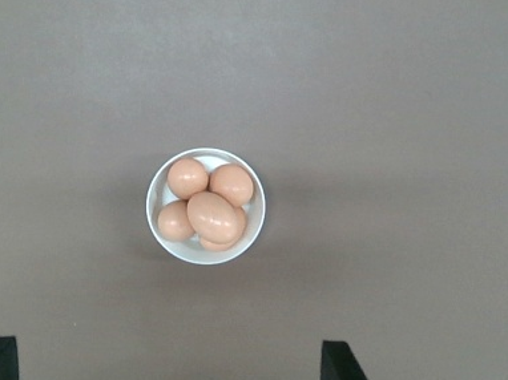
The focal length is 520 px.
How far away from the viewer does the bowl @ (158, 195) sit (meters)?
Approximately 0.538 meters.
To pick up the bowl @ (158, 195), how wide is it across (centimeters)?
12.1 centimeters, roughly.
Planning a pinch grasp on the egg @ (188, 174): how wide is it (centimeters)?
Probably around 4.0 centimeters.
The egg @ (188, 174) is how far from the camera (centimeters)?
I'd say 50.9 centimeters.
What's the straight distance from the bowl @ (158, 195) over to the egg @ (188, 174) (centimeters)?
Best guess: 4.9 centimeters.
